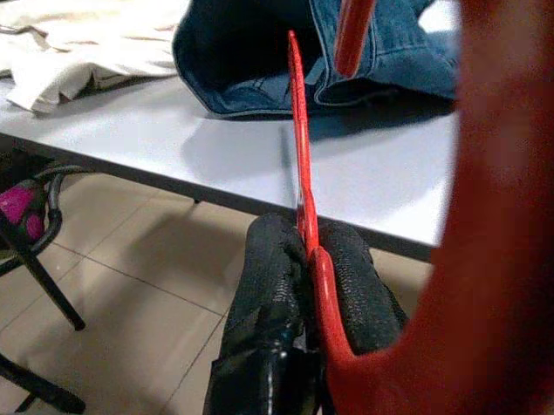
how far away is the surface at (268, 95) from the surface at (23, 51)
42.1 centimetres.
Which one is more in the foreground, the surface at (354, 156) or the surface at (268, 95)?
The surface at (354, 156).
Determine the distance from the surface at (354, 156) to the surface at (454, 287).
22.0 centimetres.
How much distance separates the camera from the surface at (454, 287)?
5.3 centimetres.
